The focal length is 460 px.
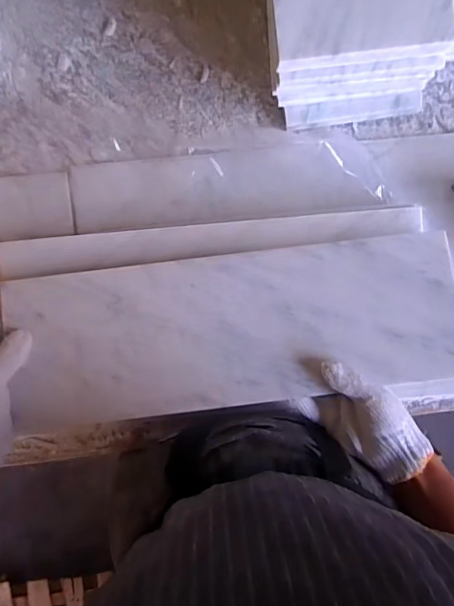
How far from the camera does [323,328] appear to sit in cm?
45.5

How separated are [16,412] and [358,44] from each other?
1.479ft

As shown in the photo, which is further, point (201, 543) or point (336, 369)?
point (336, 369)

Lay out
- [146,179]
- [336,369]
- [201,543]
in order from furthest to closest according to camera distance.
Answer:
[146,179], [336,369], [201,543]

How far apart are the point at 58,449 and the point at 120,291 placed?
24.7cm

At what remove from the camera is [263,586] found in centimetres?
21.9

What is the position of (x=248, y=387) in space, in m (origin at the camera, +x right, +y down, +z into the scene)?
(0.021, 0.084, 0.449)

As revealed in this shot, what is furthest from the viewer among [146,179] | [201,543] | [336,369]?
[146,179]

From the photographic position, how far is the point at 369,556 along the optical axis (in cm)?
23.0

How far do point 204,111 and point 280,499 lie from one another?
17.07 inches

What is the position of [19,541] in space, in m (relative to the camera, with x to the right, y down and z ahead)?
(-0.641, 0.737, 1.379)

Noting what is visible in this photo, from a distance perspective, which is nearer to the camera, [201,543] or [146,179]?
[201,543]

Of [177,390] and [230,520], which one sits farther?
[177,390]

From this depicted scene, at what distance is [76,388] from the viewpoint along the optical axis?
17.47 inches

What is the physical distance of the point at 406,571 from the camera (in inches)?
8.64

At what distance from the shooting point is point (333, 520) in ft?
0.854

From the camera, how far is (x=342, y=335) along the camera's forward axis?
452 millimetres

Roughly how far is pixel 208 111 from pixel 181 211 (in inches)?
4.63

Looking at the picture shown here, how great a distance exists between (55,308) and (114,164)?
179 millimetres

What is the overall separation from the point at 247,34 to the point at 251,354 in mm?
362

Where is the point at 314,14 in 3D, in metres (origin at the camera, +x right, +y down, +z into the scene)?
(0.074, -0.242, 0.406)

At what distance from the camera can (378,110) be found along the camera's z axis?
1.715 ft

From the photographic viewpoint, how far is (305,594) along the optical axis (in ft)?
0.694
